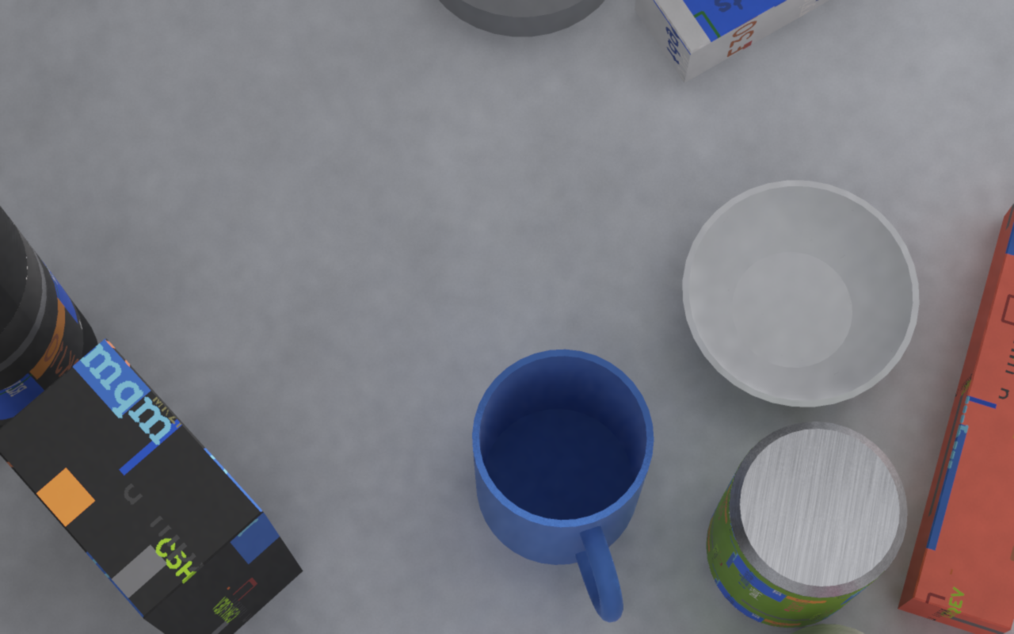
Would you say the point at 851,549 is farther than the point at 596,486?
No

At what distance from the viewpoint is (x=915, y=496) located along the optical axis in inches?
36.84

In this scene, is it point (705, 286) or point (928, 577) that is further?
point (705, 286)

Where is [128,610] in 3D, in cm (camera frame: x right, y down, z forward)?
(-17.5, 13.6, 92.2)

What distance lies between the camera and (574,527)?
83.0 cm

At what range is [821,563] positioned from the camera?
2.680 feet

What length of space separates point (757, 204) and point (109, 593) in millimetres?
355

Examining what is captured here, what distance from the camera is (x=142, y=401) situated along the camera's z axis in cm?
78.9

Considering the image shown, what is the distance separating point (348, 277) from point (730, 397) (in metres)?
0.19

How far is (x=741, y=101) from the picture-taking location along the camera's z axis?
990mm

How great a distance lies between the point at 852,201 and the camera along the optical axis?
94.1 centimetres

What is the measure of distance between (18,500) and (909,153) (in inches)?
18.19

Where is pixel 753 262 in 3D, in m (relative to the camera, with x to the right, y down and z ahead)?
(0.119, -0.026, 0.963)

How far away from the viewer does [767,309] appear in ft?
3.14

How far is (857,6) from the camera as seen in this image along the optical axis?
1.00 metres

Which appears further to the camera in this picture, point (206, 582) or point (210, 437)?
point (210, 437)

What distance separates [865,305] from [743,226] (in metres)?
0.07
